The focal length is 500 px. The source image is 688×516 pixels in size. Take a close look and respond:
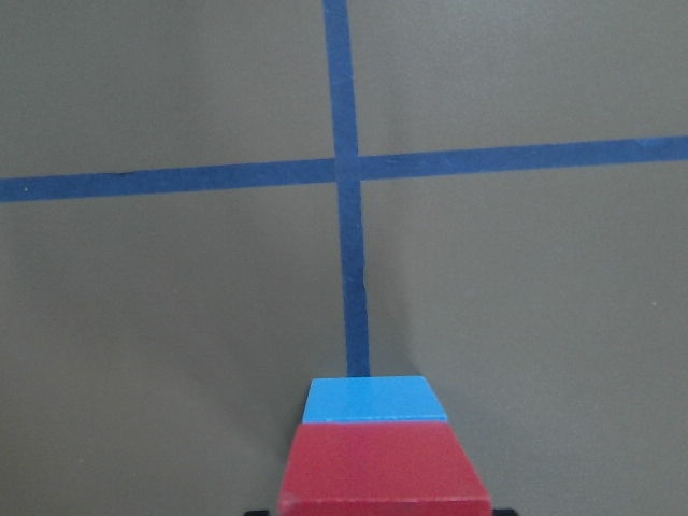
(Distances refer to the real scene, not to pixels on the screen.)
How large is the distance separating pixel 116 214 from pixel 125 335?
52 mm

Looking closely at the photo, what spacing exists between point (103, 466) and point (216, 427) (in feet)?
0.172

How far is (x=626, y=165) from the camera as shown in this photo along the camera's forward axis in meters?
0.210

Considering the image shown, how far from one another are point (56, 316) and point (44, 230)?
0.122 ft

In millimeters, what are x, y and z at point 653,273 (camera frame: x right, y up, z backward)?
(131, -6, -212)

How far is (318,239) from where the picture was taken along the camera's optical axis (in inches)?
8.34

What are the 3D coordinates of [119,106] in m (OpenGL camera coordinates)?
(-0.094, 0.065, -0.210)

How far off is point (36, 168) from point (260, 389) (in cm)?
13.4

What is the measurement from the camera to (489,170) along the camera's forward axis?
0.210 m

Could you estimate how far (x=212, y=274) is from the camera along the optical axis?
8.38 inches

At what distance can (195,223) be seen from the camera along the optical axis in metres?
0.212

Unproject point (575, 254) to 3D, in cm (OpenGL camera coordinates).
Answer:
(9.8, 0.2, -21.2)

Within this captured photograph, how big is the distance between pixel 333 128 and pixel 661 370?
17.4 cm

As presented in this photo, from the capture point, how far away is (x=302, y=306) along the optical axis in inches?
8.39

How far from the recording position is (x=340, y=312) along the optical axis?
0.213m

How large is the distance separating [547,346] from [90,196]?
0.672 ft

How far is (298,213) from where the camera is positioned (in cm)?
21.1

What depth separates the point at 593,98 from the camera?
0.685 feet
